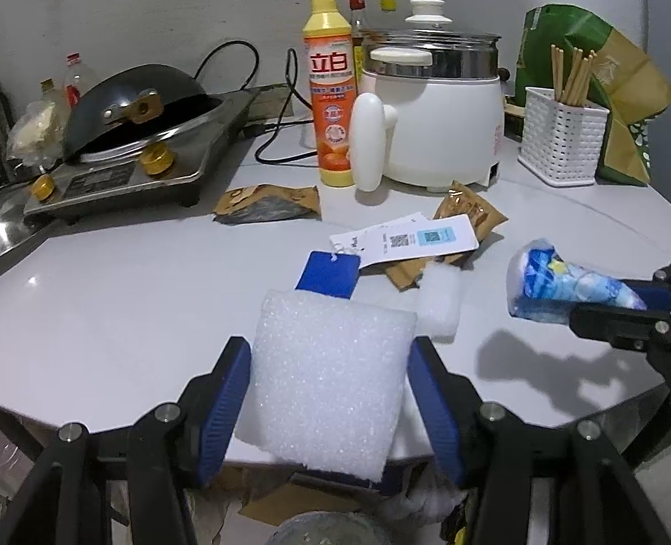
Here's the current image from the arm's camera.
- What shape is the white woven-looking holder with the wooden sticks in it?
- Boxy, with four sides
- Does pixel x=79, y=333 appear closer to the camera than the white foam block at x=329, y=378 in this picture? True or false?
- False
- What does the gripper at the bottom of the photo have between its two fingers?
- It has a white foam block between its fingers.
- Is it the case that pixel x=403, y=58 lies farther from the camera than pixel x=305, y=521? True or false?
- False
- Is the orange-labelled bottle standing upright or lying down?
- Upright
